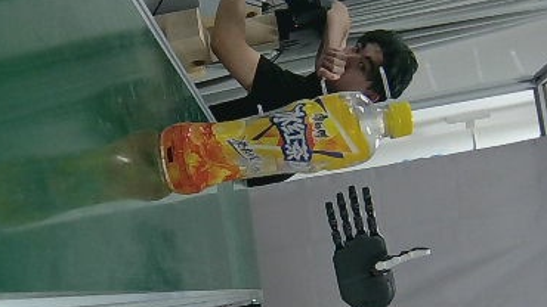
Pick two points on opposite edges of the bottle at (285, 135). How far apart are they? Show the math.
True size: about 5.9 cm
Endpoints: (281, 108), (292, 172)
Apparent size = sqrt((292 - 281)^2 + (172 - 108)^2) = 65 px
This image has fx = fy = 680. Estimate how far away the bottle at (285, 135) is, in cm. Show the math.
Depth = focal length * true size / apparent size = 680 * 5.9 / 65 = 61.7 cm
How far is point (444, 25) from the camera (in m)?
2.939
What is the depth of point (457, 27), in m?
2.936
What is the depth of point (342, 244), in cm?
142.9
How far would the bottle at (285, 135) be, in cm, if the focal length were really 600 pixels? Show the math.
Depth = focal length * true size / apparent size = 600 * 5.9 / 65 = 54.5 cm
